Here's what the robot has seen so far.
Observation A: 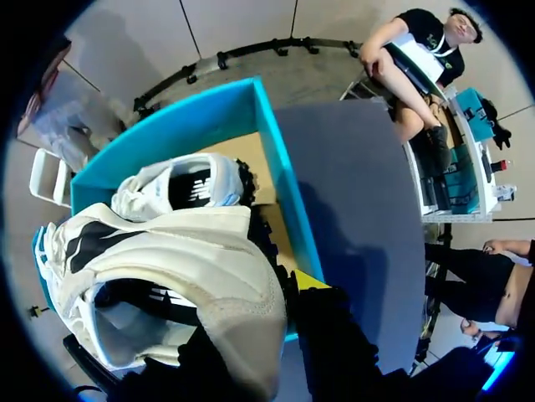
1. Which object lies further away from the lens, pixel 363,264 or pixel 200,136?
Pixel 363,264
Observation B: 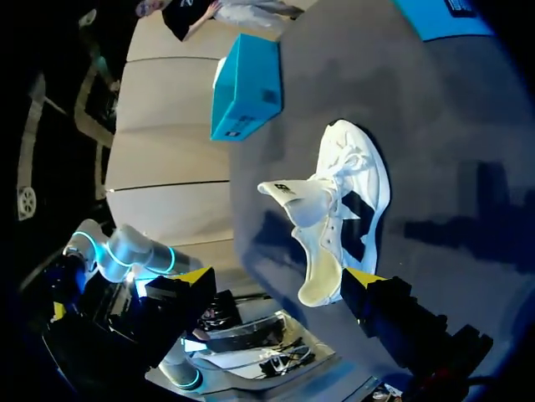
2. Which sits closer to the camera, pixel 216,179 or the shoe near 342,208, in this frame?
The shoe near 342,208
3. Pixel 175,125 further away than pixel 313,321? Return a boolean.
True
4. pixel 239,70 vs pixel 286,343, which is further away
Pixel 286,343
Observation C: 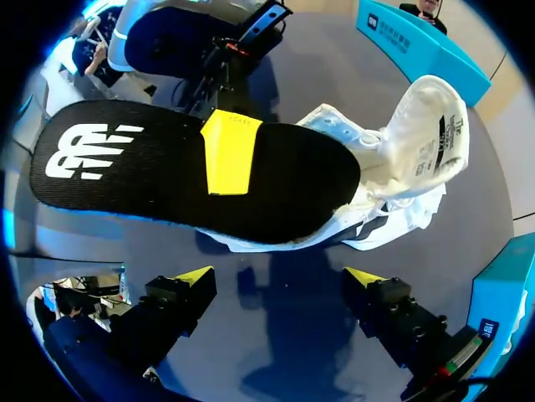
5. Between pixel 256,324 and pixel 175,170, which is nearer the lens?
Pixel 175,170
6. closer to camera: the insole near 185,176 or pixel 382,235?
The insole near 185,176
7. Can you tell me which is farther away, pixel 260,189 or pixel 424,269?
Pixel 424,269
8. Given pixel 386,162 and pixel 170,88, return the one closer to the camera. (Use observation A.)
Pixel 386,162
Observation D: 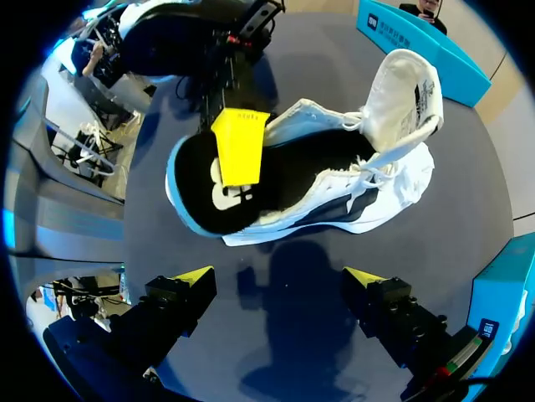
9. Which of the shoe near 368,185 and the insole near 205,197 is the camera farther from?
The shoe
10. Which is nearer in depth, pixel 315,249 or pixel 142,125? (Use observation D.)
Pixel 315,249
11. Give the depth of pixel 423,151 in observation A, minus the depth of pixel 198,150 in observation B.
-65.6 centimetres
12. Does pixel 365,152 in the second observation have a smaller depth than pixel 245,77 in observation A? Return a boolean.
True
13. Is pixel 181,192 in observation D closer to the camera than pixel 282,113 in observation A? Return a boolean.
True
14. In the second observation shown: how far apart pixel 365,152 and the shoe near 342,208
8.6 centimetres
